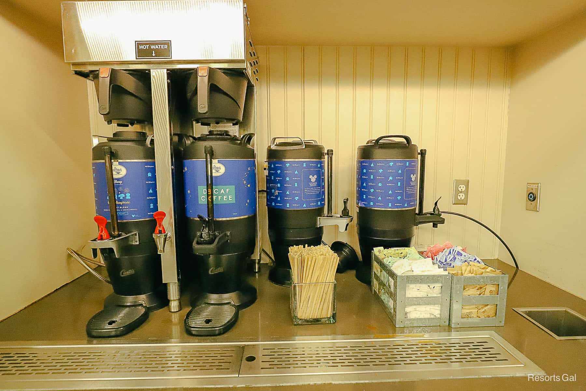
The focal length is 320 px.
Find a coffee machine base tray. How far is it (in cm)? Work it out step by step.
Pixel: (140, 299)
Edge pixels: (104, 301), (167, 299)
Size in the image = sqrt((167 - 104)^2 + (301 - 299)^2) = 63 px
Real size ≈ 18.0 cm
Distance = focal length * real size / size in the image = 320 * 18.0 / 63 = 91.4 cm
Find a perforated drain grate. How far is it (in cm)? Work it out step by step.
Pixel: (376, 356)
Edge pixels: (243, 366), (519, 361)
Size in the image = sqrt((519 - 243)^2 + (366 - 361)^2) = 276 px
Real size ≈ 61.8 cm
Distance = focal length * real size / size in the image = 320 * 61.8 / 276 = 71.7 cm
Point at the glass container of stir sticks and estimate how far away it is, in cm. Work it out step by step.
Pixel: (313, 285)
Edge pixels: (312, 247), (313, 324)
Size in the image = sqrt((313 - 312)^2 + (324 - 247)^2) = 77 px
Real size ≈ 19.8 cm
Distance = focal length * real size / size in the image = 320 * 19.8 / 77 = 82.3 cm
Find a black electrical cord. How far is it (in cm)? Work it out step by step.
Pixel: (487, 228)
Edge pixels: (440, 210), (518, 265)
Size in the image = sqrt((518 - 440)^2 + (265 - 210)^2) = 95 px
Real size ≈ 35.8 cm
Distance = focal length * real size / size in the image = 320 * 35.8 / 95 = 120.6 cm
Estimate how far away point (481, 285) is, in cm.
82.9
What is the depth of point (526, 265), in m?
1.19
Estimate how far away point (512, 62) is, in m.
1.27
